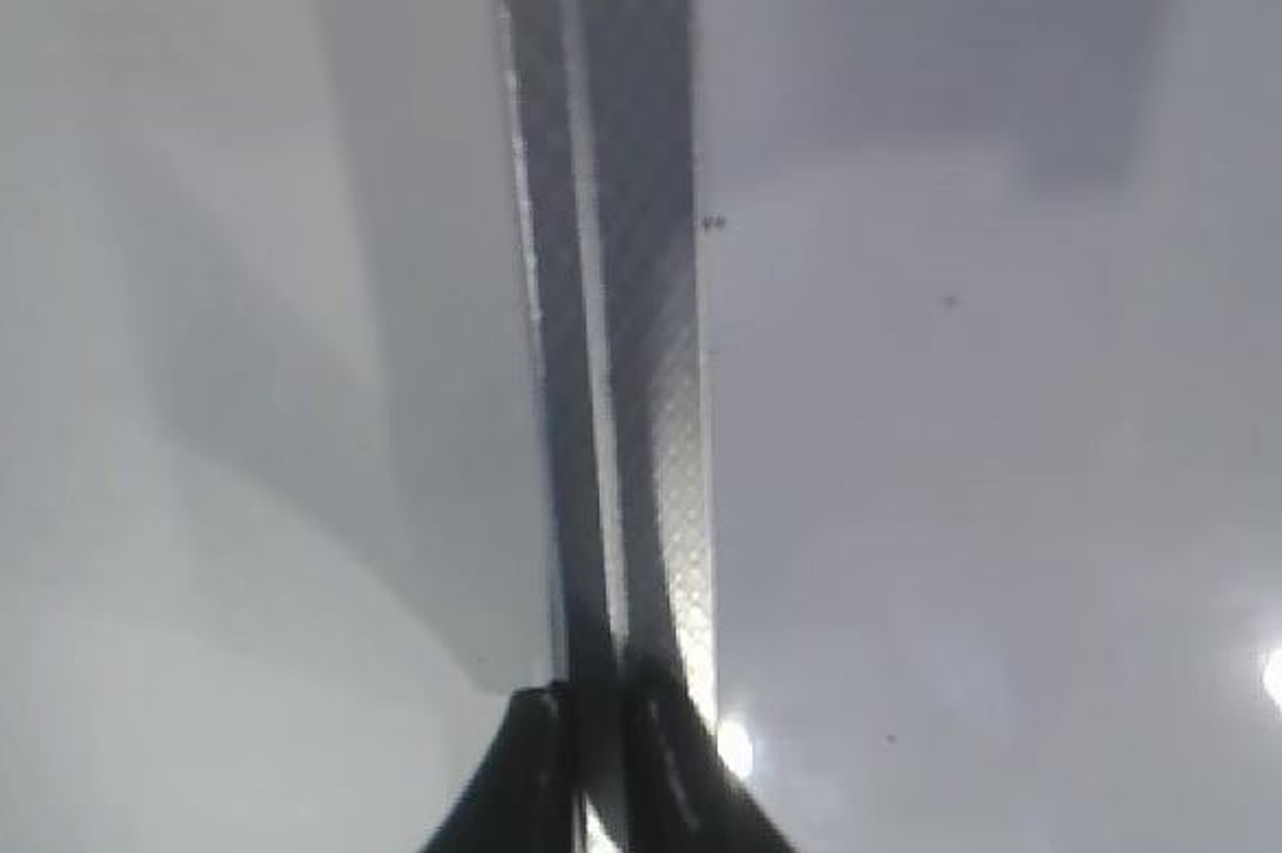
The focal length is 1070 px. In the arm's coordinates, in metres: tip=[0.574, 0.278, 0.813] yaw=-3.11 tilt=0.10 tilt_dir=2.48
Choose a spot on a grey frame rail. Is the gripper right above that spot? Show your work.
Grey frame rail: at (637, 329)
Going straight down, the gripper lands at: (599, 759)
Error right in the picture ≈ 0.003 m
Error up in the picture ≈ 0.053 m
Picture right, in the arm's axes = (cos(yaw), sin(yaw)) = (cos(-3.11), sin(-3.11)) = (-1.000, -0.032)
Picture up, in the arm's axes = (-sin(yaw), cos(yaw)) = (0.032, -1.000)
Move = error right × picture right + error up × picture up = 0.003 × (-1.000, -0.032) + 0.053 × (0.032, -1.000) = (-0.001, -0.053) m
Target = tip + move = (0.574, 0.278) + (-0.001, -0.053) = (0.573, 0.225) m
Distance to move = √((-0.001)² + (-0.053)²) = 0.053 m
Lined up (within 0.02 m)? 0.053 ≥ 0.02, so no
